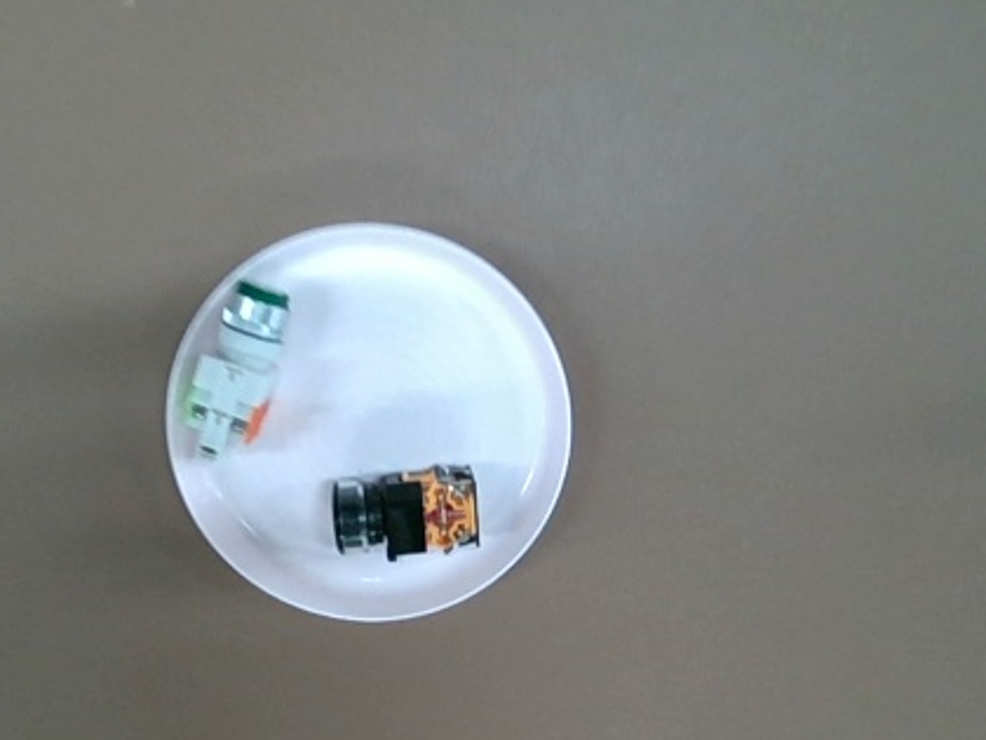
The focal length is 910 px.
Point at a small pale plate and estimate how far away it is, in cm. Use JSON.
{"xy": [423, 362], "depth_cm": 42.4}
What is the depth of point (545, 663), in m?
0.47
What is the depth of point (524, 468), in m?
0.43
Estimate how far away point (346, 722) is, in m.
0.48
